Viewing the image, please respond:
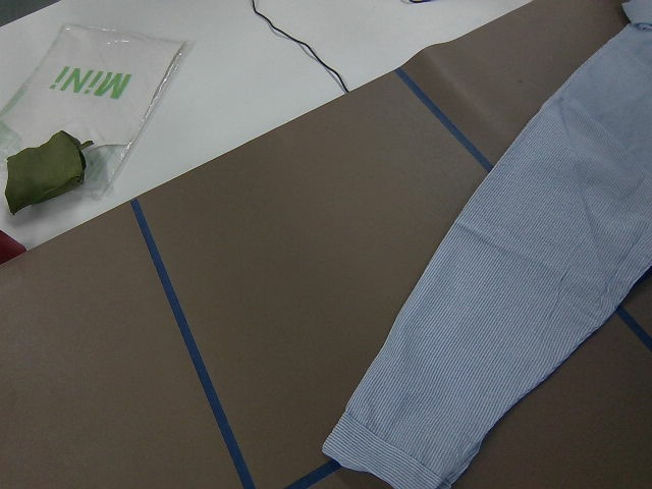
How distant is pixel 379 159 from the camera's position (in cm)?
59.6

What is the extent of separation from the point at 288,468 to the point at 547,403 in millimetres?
250

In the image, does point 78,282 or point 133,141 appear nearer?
point 78,282

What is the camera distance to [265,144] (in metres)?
0.628

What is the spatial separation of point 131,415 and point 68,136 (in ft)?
1.629

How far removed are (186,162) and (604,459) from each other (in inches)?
26.41

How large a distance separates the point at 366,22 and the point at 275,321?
0.624 meters

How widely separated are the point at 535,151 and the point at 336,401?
0.376 m

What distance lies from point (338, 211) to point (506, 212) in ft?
0.631

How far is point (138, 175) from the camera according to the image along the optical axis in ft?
2.505

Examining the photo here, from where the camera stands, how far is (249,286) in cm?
53.6

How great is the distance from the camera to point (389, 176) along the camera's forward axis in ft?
1.909

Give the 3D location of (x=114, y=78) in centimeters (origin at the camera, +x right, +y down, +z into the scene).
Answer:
(-39.0, -31.0, 87.0)

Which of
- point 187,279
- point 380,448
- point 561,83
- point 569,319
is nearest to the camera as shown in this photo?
point 380,448

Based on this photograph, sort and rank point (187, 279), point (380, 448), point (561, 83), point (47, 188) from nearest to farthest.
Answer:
point (380, 448), point (187, 279), point (561, 83), point (47, 188)

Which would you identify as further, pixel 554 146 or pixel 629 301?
pixel 554 146

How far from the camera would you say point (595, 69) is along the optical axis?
24.42 inches

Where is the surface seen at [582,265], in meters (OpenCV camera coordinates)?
(0.270, 0.019, 0.501)

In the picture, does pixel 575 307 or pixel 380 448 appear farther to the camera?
pixel 575 307

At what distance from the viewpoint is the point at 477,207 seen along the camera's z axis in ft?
1.778

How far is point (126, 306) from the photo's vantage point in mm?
542

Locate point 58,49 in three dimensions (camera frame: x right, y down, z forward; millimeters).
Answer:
(-526, -389, 927)

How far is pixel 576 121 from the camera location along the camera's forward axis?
0.585 metres
